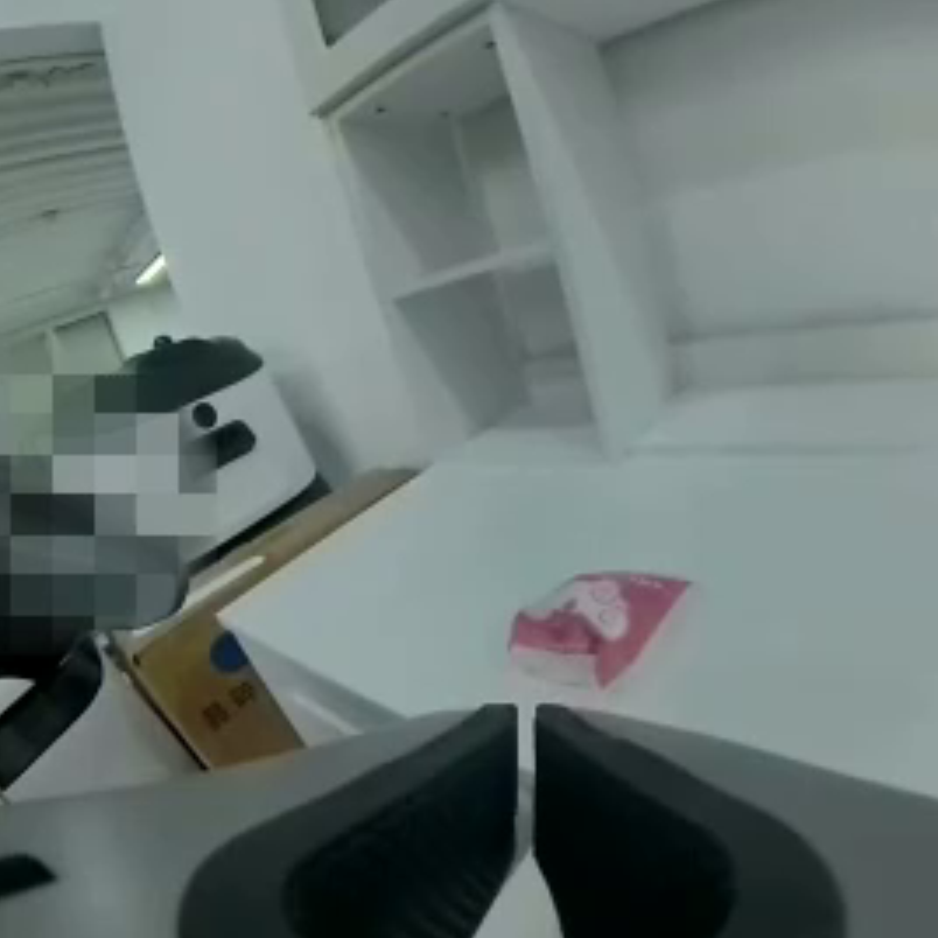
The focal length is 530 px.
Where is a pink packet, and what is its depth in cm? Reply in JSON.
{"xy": [596, 621], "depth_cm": 31.1}
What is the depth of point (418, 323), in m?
0.71
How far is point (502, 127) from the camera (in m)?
0.74
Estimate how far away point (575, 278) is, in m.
0.53
